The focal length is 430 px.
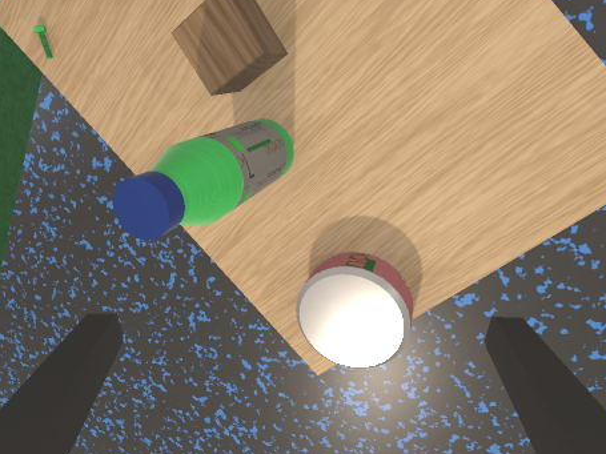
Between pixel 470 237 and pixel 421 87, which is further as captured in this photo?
pixel 470 237

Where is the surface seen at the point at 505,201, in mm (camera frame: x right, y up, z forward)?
(133, 17, 288)

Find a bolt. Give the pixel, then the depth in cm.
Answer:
(44, 40), 34.8 cm

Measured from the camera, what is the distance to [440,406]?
1.178 feet

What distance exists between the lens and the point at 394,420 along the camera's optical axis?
378 mm

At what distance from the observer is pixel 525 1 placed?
0.248m

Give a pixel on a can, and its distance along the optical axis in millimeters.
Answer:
(356,310), 311 millimeters

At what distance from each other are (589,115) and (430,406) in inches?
9.72

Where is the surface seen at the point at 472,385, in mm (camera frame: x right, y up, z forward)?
(133, -125, 343)

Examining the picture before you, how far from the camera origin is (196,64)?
27.3cm

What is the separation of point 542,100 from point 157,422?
474mm

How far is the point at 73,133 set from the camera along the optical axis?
1.240ft

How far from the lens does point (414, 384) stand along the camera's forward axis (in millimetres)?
359

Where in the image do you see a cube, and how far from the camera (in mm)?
(229,40), 261 mm

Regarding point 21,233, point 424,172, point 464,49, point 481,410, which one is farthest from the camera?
point 21,233

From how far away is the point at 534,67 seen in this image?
25.8 cm

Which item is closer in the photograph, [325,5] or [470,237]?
[325,5]

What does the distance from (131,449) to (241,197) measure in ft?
1.371

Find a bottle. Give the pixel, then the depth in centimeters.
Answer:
(203, 179), 21.5 centimeters

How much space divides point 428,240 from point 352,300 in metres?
0.070

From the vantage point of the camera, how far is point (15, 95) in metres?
1.405
